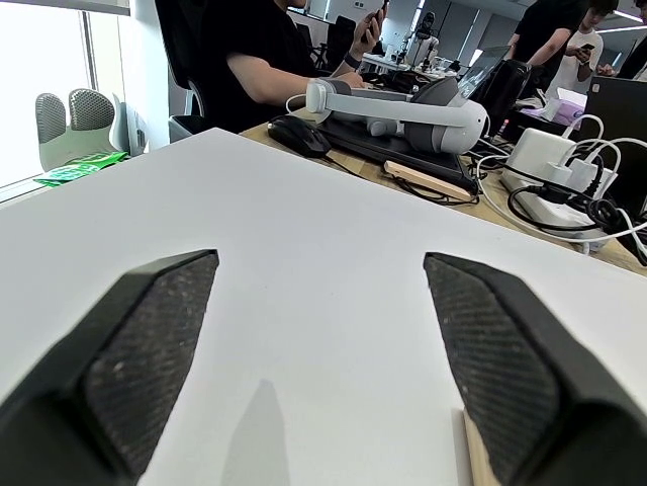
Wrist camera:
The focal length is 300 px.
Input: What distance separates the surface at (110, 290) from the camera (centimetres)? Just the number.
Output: 6.5
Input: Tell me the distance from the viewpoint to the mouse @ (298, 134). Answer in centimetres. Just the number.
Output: 45.2
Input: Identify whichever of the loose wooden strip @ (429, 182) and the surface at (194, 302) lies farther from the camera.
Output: loose wooden strip @ (429, 182)
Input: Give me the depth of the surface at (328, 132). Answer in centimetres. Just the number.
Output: 50.4
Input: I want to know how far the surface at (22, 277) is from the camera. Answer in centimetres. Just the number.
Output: 17.0
